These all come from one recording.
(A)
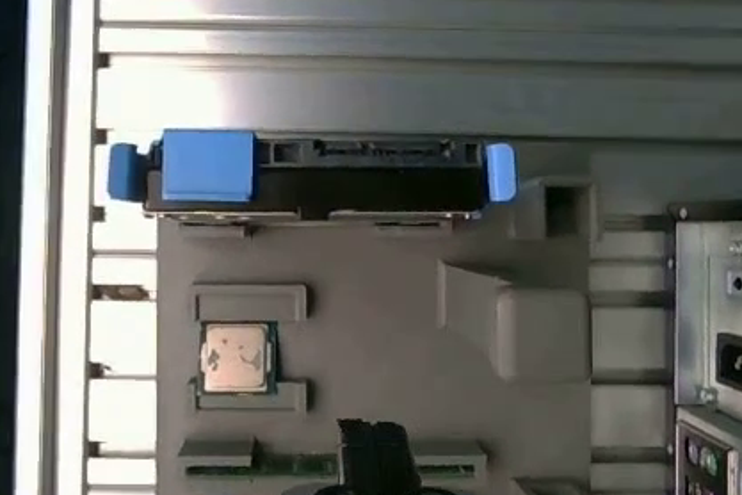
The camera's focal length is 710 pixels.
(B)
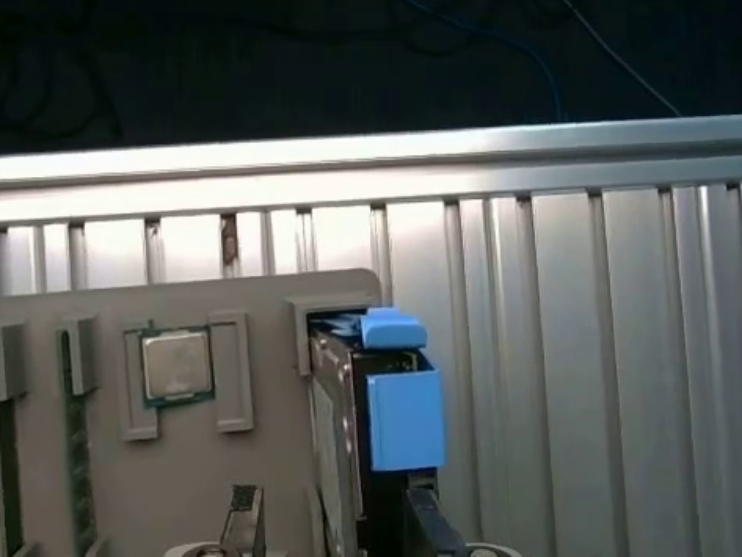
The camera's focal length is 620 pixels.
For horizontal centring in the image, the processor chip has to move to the right.
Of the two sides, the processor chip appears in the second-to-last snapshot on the left.
